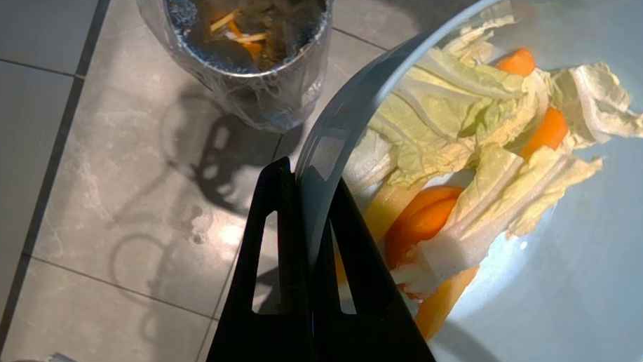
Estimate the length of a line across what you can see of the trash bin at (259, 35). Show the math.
Real size ≈ 20.8 cm
Edges: (156, 35), (329, 35)
Size in pixels = 329 - 156 = 173 px
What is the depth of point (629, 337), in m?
0.150
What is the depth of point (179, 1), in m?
0.532
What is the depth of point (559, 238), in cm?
16.8
